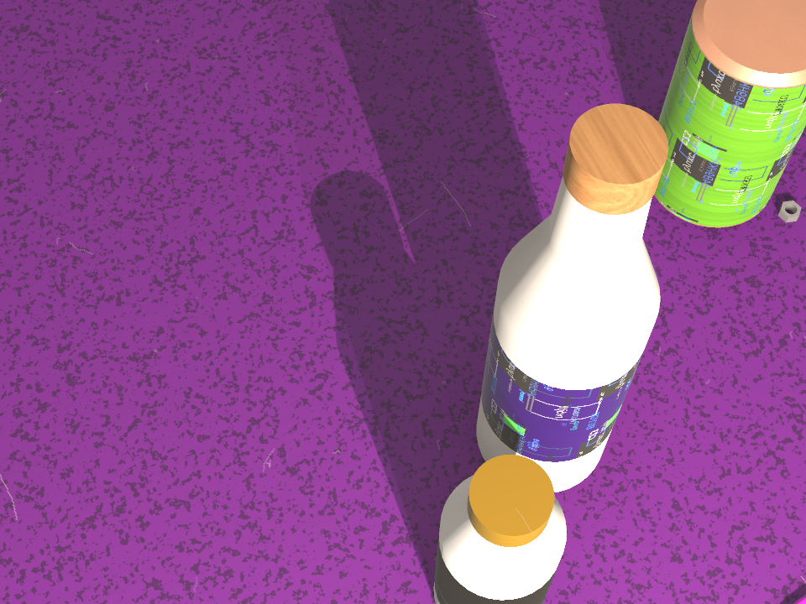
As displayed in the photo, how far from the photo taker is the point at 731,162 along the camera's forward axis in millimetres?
578

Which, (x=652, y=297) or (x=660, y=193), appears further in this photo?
(x=660, y=193)

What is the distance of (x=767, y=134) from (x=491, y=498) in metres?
0.233

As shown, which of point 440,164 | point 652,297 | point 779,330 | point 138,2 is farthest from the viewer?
point 138,2

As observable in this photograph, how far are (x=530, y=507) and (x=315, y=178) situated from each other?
0.270 m

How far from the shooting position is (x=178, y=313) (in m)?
0.608

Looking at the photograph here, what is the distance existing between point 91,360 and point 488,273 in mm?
199

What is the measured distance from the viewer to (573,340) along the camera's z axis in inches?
17.18

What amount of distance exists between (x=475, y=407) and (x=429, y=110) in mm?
175

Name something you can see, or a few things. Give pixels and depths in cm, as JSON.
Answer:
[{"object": "bottle", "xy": [576, 303], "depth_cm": 42.5}]

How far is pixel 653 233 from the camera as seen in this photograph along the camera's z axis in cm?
63.1

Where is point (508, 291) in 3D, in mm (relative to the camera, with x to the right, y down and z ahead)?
(38, -4, 449)

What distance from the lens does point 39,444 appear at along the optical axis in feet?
1.887

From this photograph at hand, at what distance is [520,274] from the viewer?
0.440 metres

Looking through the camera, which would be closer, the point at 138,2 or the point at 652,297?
the point at 652,297

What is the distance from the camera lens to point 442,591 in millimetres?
505

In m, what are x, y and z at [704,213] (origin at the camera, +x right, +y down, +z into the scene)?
(0.151, -0.044, 0.619)

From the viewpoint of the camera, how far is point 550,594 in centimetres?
54.3
